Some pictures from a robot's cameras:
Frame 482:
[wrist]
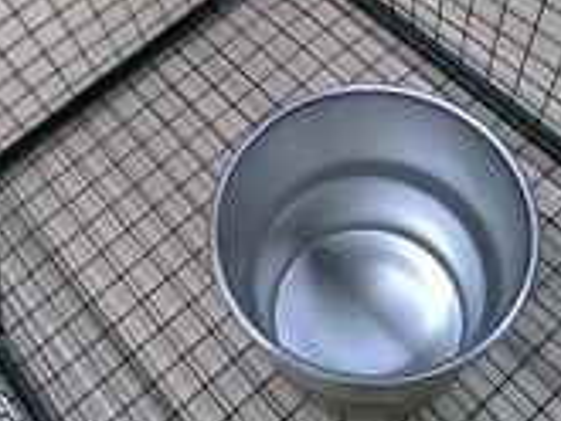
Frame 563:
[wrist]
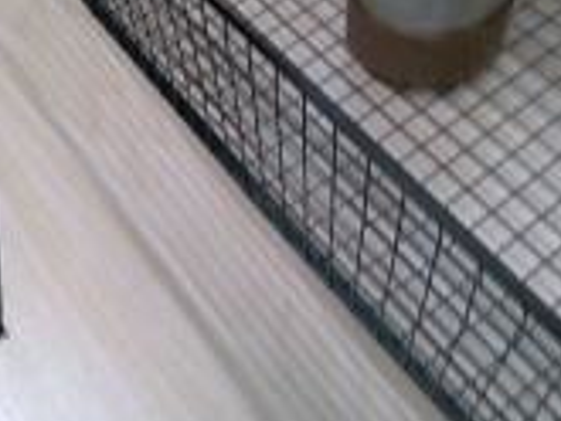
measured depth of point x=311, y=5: 14 inches
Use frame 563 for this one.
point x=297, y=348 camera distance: 11 inches
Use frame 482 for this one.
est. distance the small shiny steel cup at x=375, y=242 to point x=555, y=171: 3 inches
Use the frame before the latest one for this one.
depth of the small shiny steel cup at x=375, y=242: 11 inches
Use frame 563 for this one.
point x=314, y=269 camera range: 11 inches
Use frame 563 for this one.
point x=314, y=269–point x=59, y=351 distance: 4 inches
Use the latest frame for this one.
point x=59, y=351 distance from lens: 11 inches
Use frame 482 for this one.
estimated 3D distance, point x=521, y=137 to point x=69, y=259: 7 inches
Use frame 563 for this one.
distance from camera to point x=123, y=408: 10 inches
